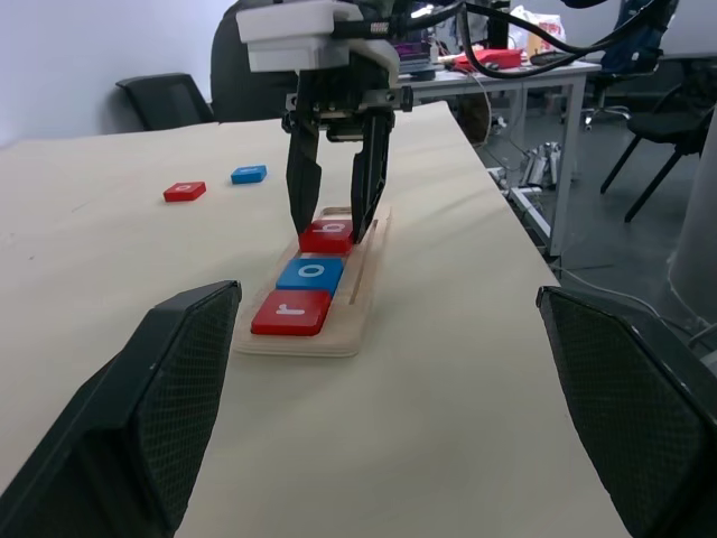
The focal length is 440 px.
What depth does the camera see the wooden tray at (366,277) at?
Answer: 0.226 meters
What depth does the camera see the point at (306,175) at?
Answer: 0.259 meters
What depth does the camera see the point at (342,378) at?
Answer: 0.172 meters
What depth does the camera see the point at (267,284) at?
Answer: 0.235 meters
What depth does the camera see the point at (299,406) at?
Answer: 0.158 meters
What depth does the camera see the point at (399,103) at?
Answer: 0.243 meters
